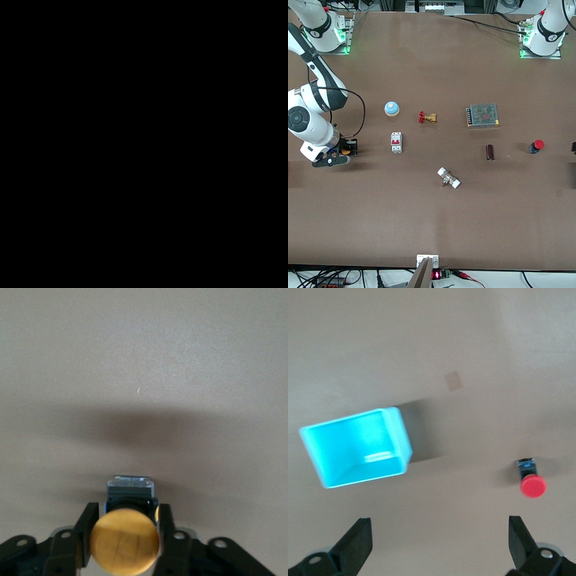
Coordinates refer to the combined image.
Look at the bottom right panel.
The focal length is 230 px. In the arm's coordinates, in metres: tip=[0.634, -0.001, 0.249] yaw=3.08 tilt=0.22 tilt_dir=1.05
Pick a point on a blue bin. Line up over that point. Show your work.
Blue bin: at (357, 447)
Where the gripper would land: (464, 428)
Offset right in the picture ≈ -0.204 m
Offset up in the picture ≈ -0.039 m
Picture right, in the arm's axes = (cos(yaw), sin(yaw)) = (cos(3.08), sin(3.08)) = (-0.998, 0.062)
Picture up, in the arm's axes = (-sin(yaw), cos(yaw)) = (-0.062, -0.998)
Move = offset right × picture right + offset up × picture up = -0.204 × (-0.998, 0.062) + (-0.039) × (-0.062, -0.998) = (0.206, 0.026) m
Goal = tip + move = (0.634, -0.001) + (0.206, 0.026) = (0.840, 0.025) m
Length of the move = √(0.206² + 0.026²) = 0.208 m
Lined up already (within 0.02 m)? 0.208 ≥ 0.02, so no
